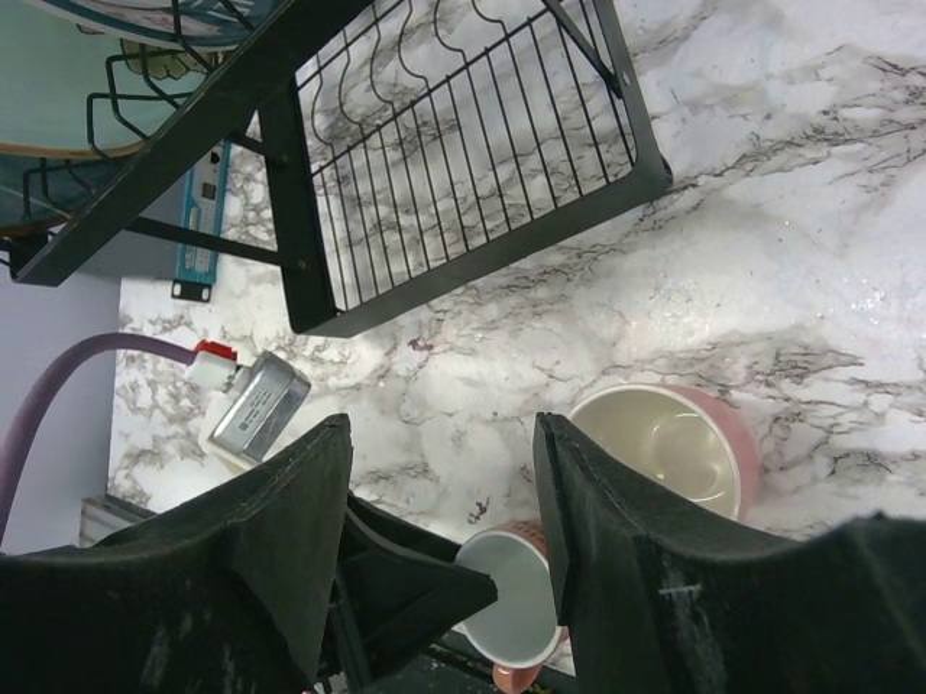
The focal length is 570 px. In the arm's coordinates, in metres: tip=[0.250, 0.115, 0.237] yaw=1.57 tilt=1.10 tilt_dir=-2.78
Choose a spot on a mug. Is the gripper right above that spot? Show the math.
Mug: pixel (515, 632)
Spot straight below the gripper: (679, 416)
Gap right in the image ≈ -0.070 m
Gap up in the image ≈ -0.112 m
Image right, in the arm's axes = (cos(yaw), sin(yaw)) = (cos(1.57), sin(1.57)) = (0.001, 1.000)
Image up, in the arm's axes = (-sin(yaw), cos(yaw)) = (-1.000, 0.001)
Move = gap right * image right + gap up * image up = -0.070 * (0.001, 1.000) + (-0.112) * (-1.000, 0.001) = (0.112, -0.070) m
Goal = tip + move = (0.250, 0.115) + (0.112, -0.070) = (0.362, 0.045) m
Length of the move = sqrt(0.112^2 + (-0.070)^2) = 0.132 m
Lined up (within 0.02 m)? 0.132 >= 0.02, so no
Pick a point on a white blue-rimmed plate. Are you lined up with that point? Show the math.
White blue-rimmed plate: pixel (210, 28)
Spot straight below the gripper: (679, 416)
Gap right in the image ≈ -0.072 m
Gap up in the image ≈ 0.129 m
Image right, in the arm's axes = (cos(yaw), sin(yaw)) = (cos(1.57), sin(1.57)) = (0.001, 1.000)
Image up, in the arm's axes = (-sin(yaw), cos(yaw)) = (-1.000, 0.001)
Move = gap right * image right + gap up * image up = -0.072 * (0.001, 1.000) + 0.129 * (-1.000, 0.001) = (-0.129, -0.072) m
Goal = tip + move = (0.250, 0.115) + (-0.129, -0.072) = (0.121, 0.043) m
Length of the move = sqrt((-0.129)^2 + (-0.072)^2) = 0.148 m
Lined up (within 0.02 m)? 0.148 >= 0.02, so no
